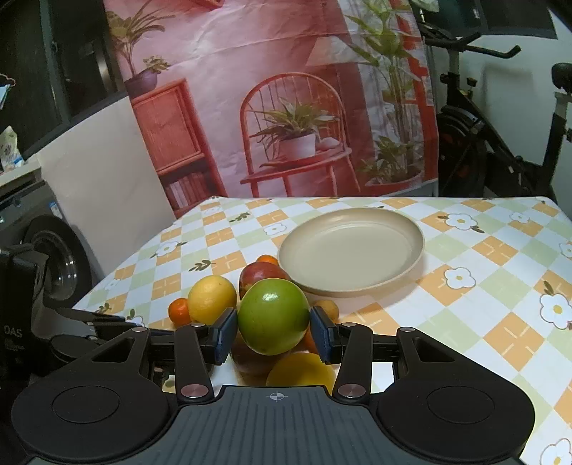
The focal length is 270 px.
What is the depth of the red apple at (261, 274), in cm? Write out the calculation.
True span ≈ 4.8 cm
Edge pixels: (238, 283), (280, 268)
Span in the image = √((280 − 238)² + (283 − 268)²) = 45 px
Depth = focal length × true span / span in the image = 270 × 4.8 / 45 = 28.8 cm
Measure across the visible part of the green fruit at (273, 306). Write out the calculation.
True span ≈ 4.3 cm
Edge pixels: (273, 278), (273, 355)
Span in the image = 355 − 278 = 77 px
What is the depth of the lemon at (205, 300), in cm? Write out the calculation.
True span ≈ 6.0 cm
Edge pixels: (189, 313), (231, 283)
Span in the image = √((231 − 189)² + (313 − 283)²) = 52 px
Depth = focal length × true span / span in the image = 270 × 6.0 / 52 = 31.2 cm
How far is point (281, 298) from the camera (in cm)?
13.9
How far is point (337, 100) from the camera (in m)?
0.89
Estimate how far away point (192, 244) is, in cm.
52.2
